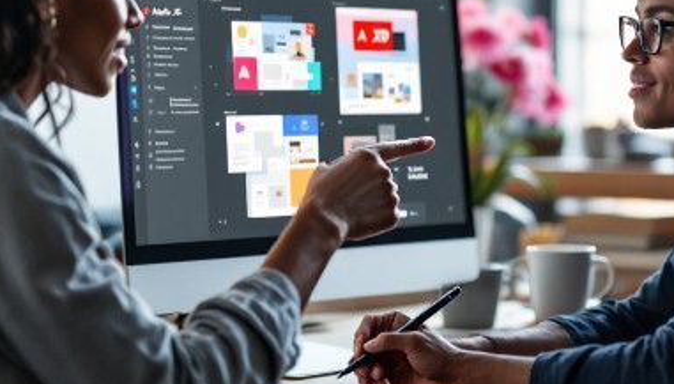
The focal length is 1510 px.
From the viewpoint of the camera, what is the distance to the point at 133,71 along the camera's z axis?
1667mm

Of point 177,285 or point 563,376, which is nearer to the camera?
point 563,376

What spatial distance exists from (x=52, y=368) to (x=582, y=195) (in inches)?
150

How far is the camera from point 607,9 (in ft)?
21.2

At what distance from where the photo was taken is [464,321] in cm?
206

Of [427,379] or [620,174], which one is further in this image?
[620,174]

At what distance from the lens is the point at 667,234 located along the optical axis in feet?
9.50

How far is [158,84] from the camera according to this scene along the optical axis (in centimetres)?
169

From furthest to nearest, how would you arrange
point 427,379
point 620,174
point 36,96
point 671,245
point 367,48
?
point 620,174 > point 671,245 > point 367,48 > point 427,379 > point 36,96

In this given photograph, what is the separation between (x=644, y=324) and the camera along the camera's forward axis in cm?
174

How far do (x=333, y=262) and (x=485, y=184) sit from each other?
2.40 ft

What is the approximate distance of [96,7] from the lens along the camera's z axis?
125 centimetres

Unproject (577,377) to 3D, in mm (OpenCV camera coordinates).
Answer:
(222, 171, 1391)

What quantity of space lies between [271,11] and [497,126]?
128 centimetres

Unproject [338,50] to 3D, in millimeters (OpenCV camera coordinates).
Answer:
(2, -174, 1857)

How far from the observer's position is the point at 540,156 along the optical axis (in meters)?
5.18

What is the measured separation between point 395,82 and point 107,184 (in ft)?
12.7

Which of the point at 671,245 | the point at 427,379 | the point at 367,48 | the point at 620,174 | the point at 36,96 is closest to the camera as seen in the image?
the point at 36,96

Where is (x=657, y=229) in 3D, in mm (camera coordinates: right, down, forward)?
(606, 70, 2854)

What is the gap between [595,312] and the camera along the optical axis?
1.75m

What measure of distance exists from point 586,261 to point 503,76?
883 mm

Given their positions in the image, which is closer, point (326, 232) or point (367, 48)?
point (326, 232)

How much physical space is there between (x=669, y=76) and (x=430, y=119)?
408 millimetres
